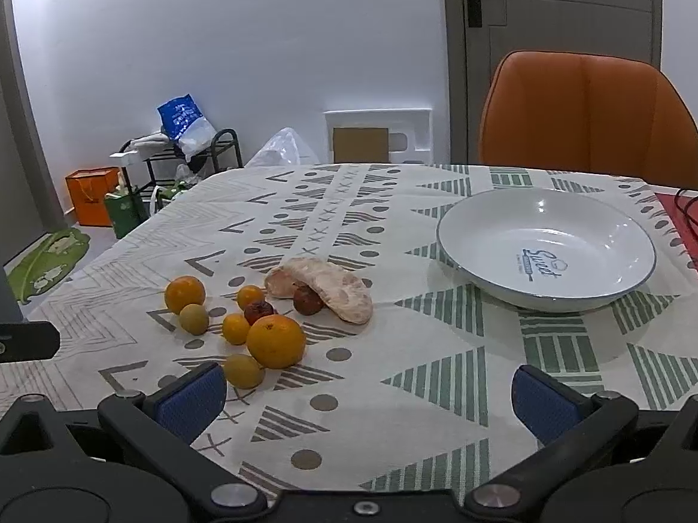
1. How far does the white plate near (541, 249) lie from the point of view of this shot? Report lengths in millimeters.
The depth is 420 mm.
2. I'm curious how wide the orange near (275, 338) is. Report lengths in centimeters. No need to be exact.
Best guess: 4 cm.
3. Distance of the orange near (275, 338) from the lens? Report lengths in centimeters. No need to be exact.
Around 31 cm.
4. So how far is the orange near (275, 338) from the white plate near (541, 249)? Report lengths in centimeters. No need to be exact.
Approximately 27 cm.
